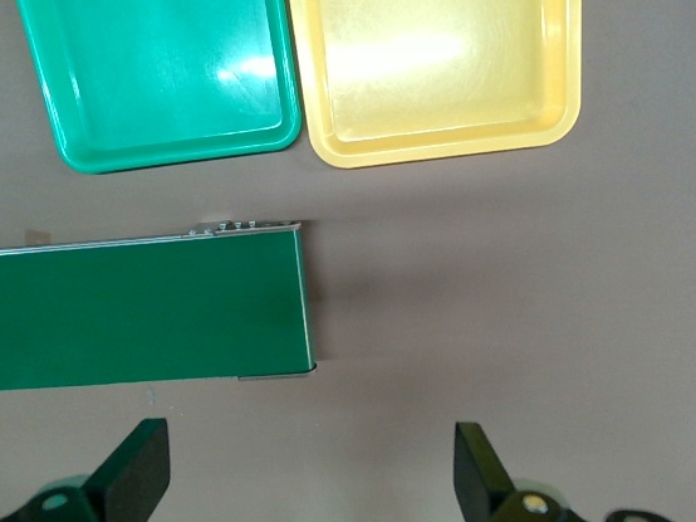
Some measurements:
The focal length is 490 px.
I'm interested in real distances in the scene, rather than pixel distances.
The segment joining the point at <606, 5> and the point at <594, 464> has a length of 53 centimetres.
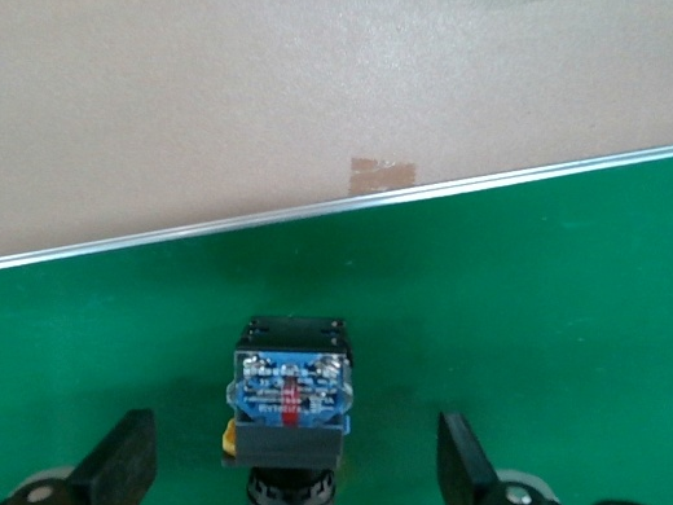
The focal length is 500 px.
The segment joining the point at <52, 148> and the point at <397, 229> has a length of 17 centimetres.
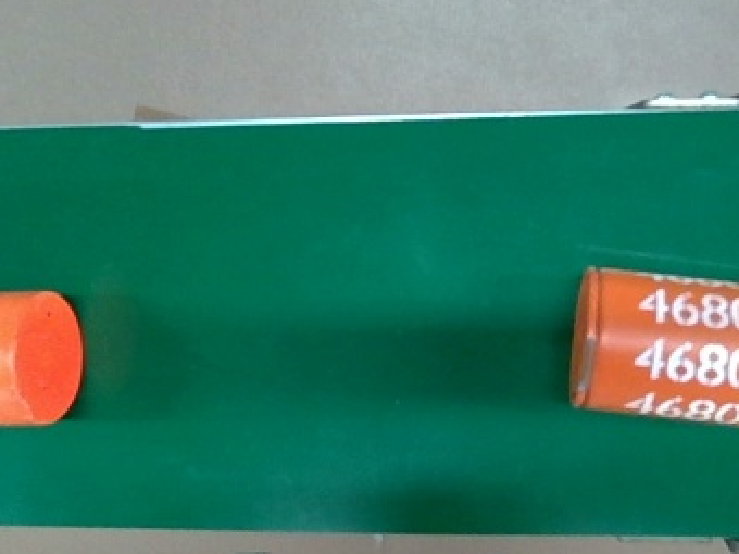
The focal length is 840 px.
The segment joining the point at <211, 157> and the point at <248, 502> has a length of 12 centimetres.
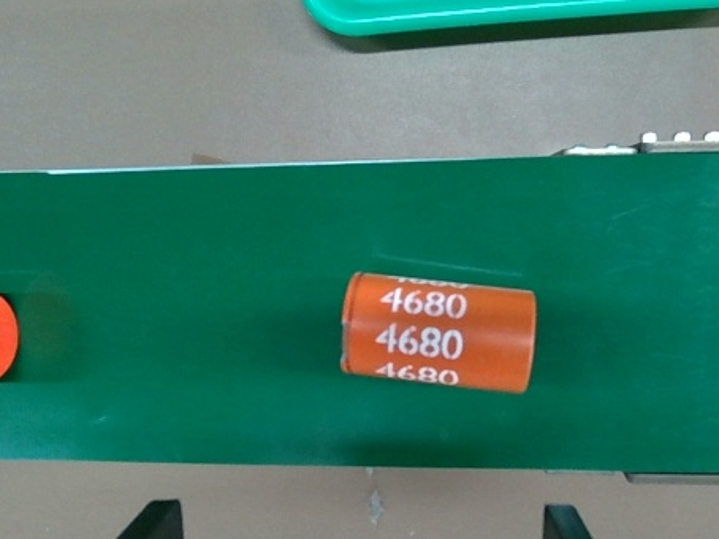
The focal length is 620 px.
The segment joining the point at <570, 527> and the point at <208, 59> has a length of 33 centimetres.
